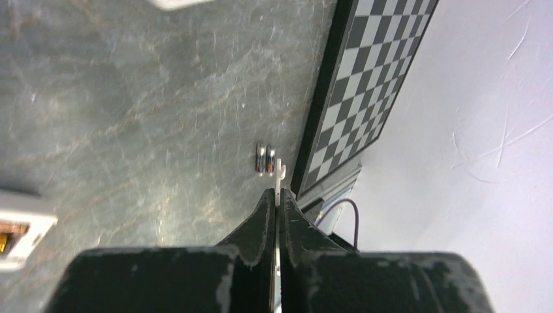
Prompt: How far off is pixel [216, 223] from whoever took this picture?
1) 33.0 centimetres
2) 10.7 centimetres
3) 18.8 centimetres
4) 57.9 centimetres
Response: 1)

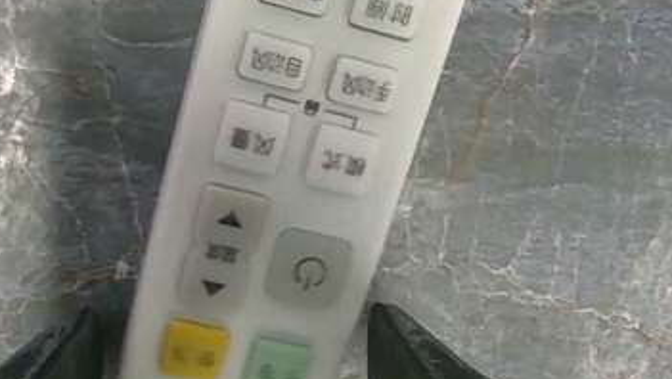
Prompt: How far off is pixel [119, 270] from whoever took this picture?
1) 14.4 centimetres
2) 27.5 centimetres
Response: 1)

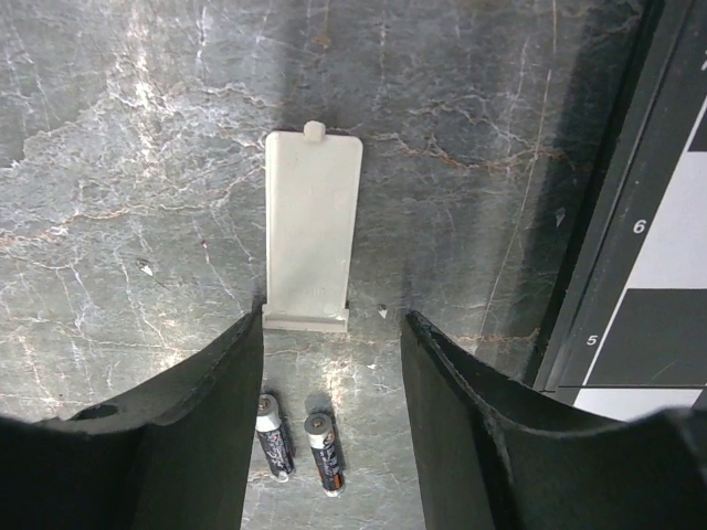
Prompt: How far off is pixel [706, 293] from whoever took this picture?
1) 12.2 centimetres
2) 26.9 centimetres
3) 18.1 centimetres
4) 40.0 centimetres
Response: 1)

